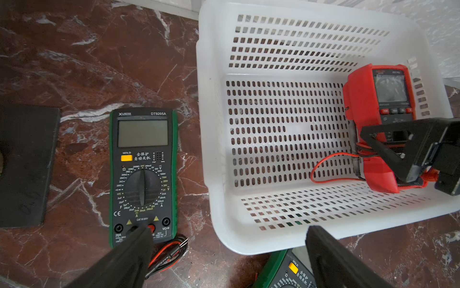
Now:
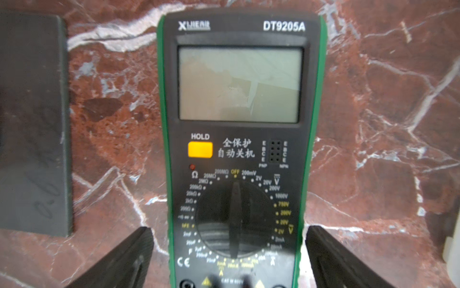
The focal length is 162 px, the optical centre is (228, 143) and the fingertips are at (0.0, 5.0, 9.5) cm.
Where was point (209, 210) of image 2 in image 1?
[130, 185]
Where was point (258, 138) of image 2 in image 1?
[151, 151]
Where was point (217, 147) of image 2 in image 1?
[134, 156]
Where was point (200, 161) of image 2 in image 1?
[126, 163]
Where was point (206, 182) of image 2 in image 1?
[129, 172]
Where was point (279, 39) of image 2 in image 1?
[157, 117]
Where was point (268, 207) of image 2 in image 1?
[157, 179]
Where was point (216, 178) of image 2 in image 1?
[133, 169]
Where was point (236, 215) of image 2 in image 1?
[143, 185]
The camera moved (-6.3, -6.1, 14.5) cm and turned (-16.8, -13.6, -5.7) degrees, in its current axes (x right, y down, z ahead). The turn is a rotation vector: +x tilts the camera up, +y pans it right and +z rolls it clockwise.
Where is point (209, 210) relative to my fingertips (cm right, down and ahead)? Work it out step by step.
Match in image 1: (130, 185)
Lens distortion: small
Corrected for the turn = (130, 185) rotated by (16.8, 13.6, 5.7) degrees = (177, 128)
Parallax in y = 128 − 210 = -82 px
Pixels from centre = 128 − 143 = -15 px
Depth = (focal length × move down − pixels from centre × move ahead) ÷ parallax = (162 × (-6.1) − (-15) × 14.5) ÷ (-82) = (-988.2 − (-217.5)) ÷ (-82) = -770.7 ÷ (-82) = 9.4 cm
Right of the camera ≈ -1.1 cm
Down from the camera ≈ 3.6 cm
From the fingertips = (right, down, depth) − fingertips = (-1.1, 3.6, 9.4) − (0.0, 5.0, 9.5) = (-1.1, -1.4, -0.1) cm
Between the fingers? maybe
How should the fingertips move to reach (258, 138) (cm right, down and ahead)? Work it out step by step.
Match in image 1: (151, 151)
Lens distortion: small
Corrected for the turn = (151, 151) rotated by (16.8, 13.6, 5.7) degrees = (194, 98)
Parallax in x = 194 − 258 = -64 px
Pixels from centre = 194 − 228 = -34 px
Depth = (focal length × move right − pixels from centre × move ahead) ÷ parallax = (162 × (-6.3) − (-34) × 14.5) ÷ (-64) = (-1020.6 − (-493)) ÷ (-64) = -527.6 ÷ (-64) = 8.2 cm
Right of the camera = (x − centre x) × depth ÷ focal length = (258 − 228) × 8.2 ÷ 162 = 1.5 cm
Down from the camera = (y − centre y) × depth ÷ focal length = (138 − 143) × 8.2 ÷ 162 = -0.3 cm
From the fingertips = (right, down, depth) − fingertips = (1.5, -0.3, 8.2) − (0.0, 5.0, 9.5) = (1.5, -5.3, -1.3) cm
Between the fingers? no
